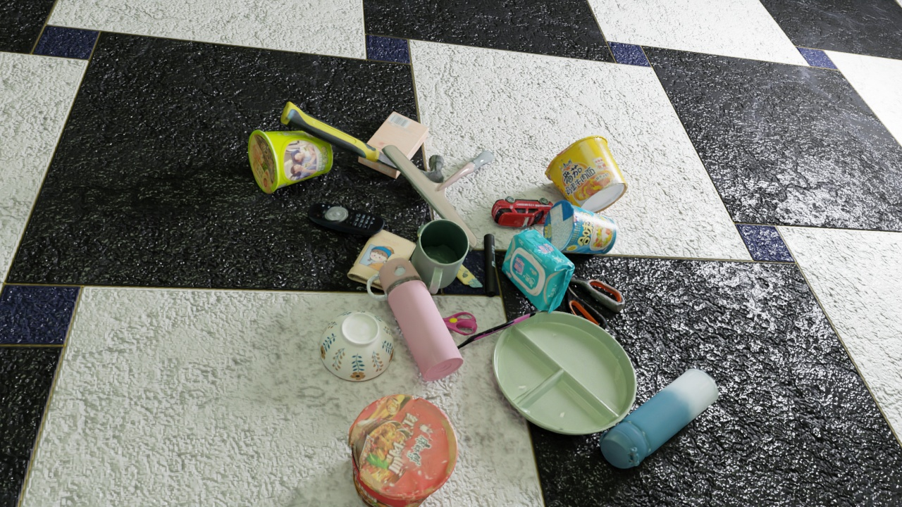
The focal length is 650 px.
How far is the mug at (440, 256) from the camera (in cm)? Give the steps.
Edges: (460, 227), (428, 290)
True span parallel to the image plane ≈ 11.6 cm
Apparent span = √((460 − 428)² + (290 − 227)²) = 71 px
Depth = focal length × true span ÷ apparent span = 650 × 11.6 ÷ 71 = 106.2 cm
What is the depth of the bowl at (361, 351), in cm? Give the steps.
Edges: (319, 346), (393, 346)
True span parallel to the image plane ≈ 11.1 cm
Apparent span = 393 − 319 = 74 px
Depth = focal length × true span ÷ apparent span = 650 × 11.1 ÷ 74 = 97.5 cm
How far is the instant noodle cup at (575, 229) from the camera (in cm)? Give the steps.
Edges: (545, 218), (613, 245)
True span parallel to the image plane ≈ 13.6 cm
Apparent span = √((613 − 545)² + (245 − 218)²) = 73 px
Depth = focal length × true span ÷ apparent span = 650 × 13.6 ÷ 73 = 121.1 cm
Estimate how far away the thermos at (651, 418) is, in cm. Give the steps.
Edges: (607, 460), (713, 378)
True span parallel to the image plane ≈ 20.6 cm
Apparent span = √((713 − 607)² + (460 − 378)²) = 134 px
Depth = focal length × true span ÷ apparent span = 650 × 20.6 ÷ 134 = 99.9 cm
